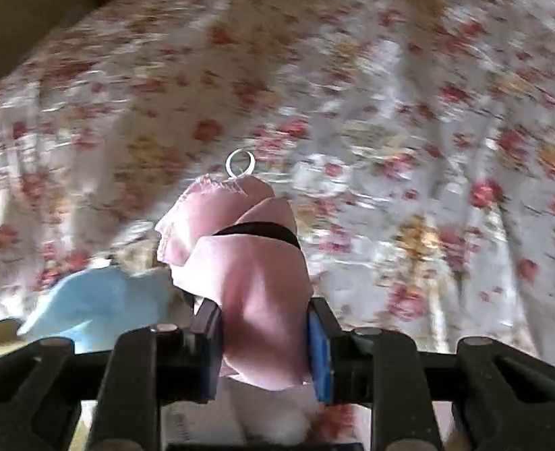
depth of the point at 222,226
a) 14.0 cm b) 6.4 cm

a)

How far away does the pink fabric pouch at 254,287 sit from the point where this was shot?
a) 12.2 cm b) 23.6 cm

a)

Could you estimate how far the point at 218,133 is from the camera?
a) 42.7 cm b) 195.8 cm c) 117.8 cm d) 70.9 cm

a)

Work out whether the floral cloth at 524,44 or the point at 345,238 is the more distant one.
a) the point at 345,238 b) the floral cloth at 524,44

b)

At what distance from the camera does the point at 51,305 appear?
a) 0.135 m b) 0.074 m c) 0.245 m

c)

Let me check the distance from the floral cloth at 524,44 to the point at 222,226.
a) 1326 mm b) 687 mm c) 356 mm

c)

